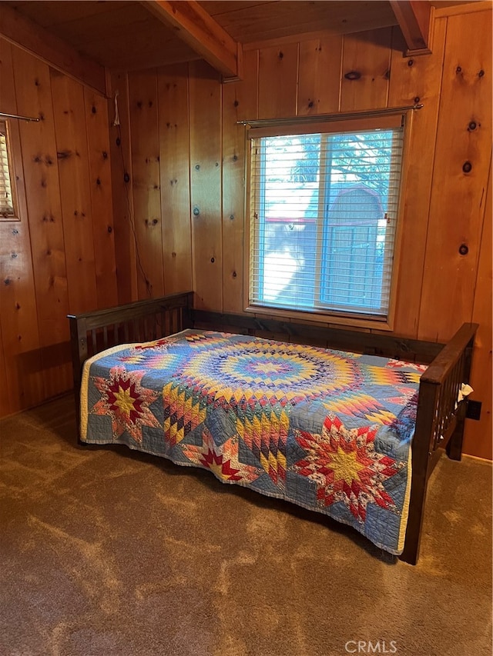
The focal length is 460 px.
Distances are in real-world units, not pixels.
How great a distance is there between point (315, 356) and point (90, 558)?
1.48 m

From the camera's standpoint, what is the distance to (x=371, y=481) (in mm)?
1721

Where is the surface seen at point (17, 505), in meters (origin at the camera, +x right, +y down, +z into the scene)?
(-1.00, 0.78, 2.02)

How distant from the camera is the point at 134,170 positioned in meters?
3.25

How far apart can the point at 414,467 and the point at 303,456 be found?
0.43 metres

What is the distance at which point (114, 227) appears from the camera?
3.45m

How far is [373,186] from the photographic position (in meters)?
2.49

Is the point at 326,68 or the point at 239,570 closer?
the point at 239,570

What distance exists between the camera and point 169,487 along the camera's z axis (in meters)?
2.16

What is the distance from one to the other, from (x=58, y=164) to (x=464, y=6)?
2.43 meters

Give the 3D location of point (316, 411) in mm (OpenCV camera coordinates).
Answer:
(284, 339, 1882)

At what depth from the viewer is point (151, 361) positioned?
251 centimetres

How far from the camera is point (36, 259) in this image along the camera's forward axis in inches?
117

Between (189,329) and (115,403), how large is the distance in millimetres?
928

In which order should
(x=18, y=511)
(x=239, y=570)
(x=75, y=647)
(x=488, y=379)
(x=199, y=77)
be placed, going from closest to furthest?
(x=75, y=647) → (x=239, y=570) → (x=18, y=511) → (x=488, y=379) → (x=199, y=77)

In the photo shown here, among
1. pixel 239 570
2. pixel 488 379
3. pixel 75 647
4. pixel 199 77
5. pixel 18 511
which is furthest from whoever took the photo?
pixel 199 77

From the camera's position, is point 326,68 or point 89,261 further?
point 89,261

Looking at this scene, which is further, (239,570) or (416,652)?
(239,570)

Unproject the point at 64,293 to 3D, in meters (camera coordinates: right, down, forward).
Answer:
(-1.26, -0.24, 3.19)

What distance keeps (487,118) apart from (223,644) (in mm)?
2405

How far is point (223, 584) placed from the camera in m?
1.60

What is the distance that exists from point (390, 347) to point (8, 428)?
7.50ft

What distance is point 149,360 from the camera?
99.1 inches
